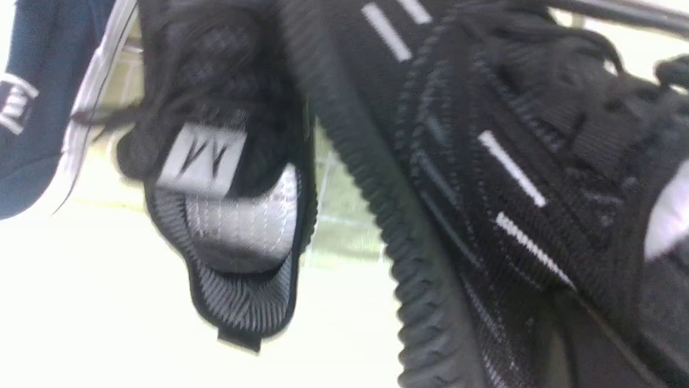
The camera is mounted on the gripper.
Q: How much farther than the surface at (40, 175) is the surface at (276, 360) from the camera? Tell me briefly.
A: The range offset of the surface at (276, 360) beyond the surface at (40, 175) is 0.086m.
Q: Depth of the surface at (6, 290) from the viewer? Tell me briefly.
A: The depth of the surface at (6, 290) is 0.344m.
Q: How far is the surface at (183, 383) from where the picture was taken? Tell me briefly.
A: The surface at (183, 383) is at a depth of 0.348m.
Q: Estimate depth: the surface at (41, 286). Tell me briefly.
A: The surface at (41, 286) sits 0.349m from the camera.
Q: In the actual world, the surface at (347, 292) is how far from the surface at (183, 383)? Tell me briefly.
A: The surface at (183, 383) lies at a distance from the surface at (347, 292) of about 0.121m.
Q: How far into the scene is the surface at (347, 292), counting from the camera? Tell me briefly.
A: The distance from the camera to the surface at (347, 292) is 0.361m.
Q: Less than 0.22m from the camera: is that where the surface at (116, 247) is? Write 1 for yes and 0 for no.
A: 0
Q: Could you tell me how far apart the surface at (40, 175) and the surface at (41, 286) really are? Tell me briefly.
A: The vector from the surface at (40, 175) to the surface at (41, 286) has a length of 0.116m.
